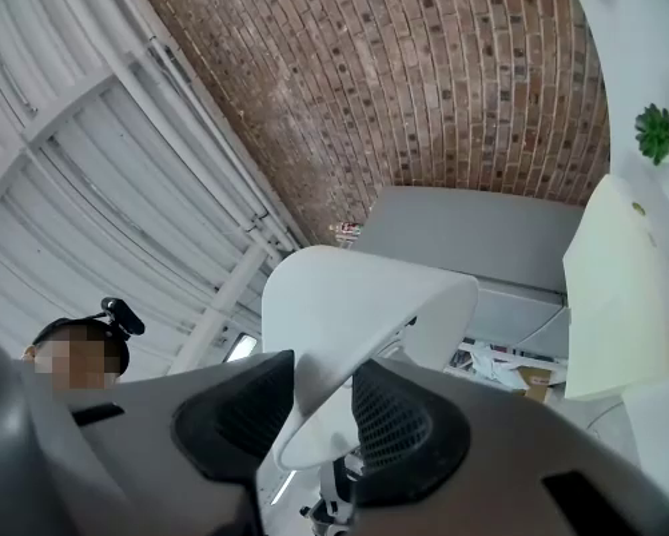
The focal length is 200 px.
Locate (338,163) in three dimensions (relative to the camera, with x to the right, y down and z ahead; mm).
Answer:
(30, -658, 1179)

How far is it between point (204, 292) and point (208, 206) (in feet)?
2.721

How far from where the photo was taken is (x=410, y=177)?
1039 mm

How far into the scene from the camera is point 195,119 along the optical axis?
958 mm

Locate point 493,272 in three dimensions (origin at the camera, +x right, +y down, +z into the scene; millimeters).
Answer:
(560, 21, 615)

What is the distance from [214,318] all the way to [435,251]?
1893mm

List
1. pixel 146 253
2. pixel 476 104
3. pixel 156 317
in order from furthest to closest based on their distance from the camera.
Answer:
1. pixel 156 317
2. pixel 146 253
3. pixel 476 104

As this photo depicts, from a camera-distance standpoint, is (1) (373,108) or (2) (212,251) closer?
(1) (373,108)

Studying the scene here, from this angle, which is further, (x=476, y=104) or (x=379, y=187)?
(x=379, y=187)

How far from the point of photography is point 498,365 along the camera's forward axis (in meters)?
1.043

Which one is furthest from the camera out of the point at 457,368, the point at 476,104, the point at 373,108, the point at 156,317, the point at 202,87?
the point at 457,368

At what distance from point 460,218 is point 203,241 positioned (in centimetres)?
195.3

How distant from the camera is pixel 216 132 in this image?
1.095 m

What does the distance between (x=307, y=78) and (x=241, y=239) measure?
165.3cm

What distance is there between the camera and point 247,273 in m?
1.940

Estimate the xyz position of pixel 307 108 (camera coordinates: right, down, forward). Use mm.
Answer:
(-138, -871, 913)

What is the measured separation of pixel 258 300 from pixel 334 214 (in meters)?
1.477

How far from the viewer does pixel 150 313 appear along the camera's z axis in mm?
1311

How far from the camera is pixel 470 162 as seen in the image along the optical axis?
801 mm

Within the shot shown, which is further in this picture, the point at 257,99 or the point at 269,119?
the point at 269,119

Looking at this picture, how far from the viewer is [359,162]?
1106 millimetres

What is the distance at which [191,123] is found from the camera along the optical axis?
952mm

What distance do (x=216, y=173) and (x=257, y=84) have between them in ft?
2.438
